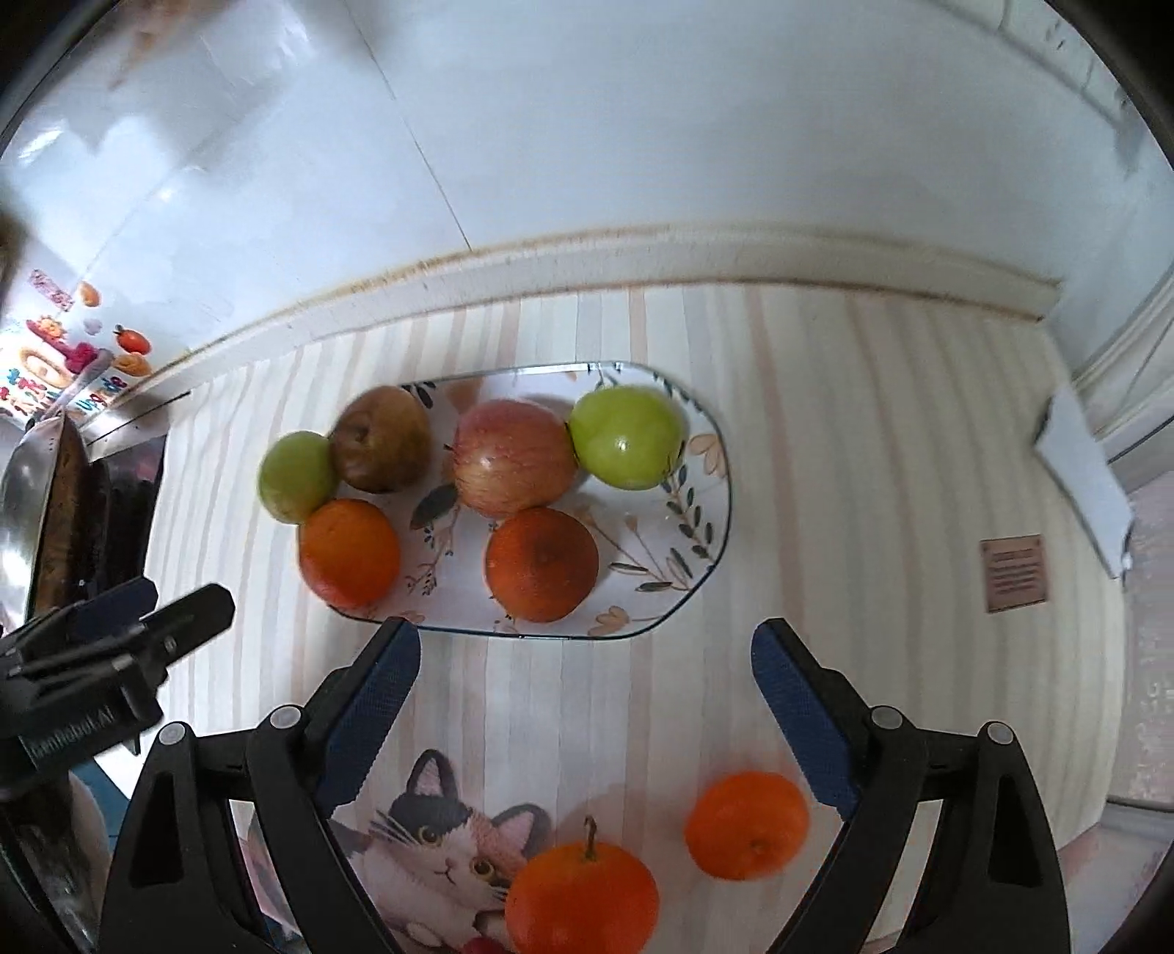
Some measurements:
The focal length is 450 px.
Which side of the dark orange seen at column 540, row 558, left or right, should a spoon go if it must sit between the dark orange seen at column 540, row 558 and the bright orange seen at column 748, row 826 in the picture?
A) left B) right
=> B
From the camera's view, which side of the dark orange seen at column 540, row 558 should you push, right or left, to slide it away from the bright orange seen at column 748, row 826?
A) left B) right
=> B
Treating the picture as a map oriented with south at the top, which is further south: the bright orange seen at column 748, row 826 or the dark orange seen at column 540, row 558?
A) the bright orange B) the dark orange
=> B
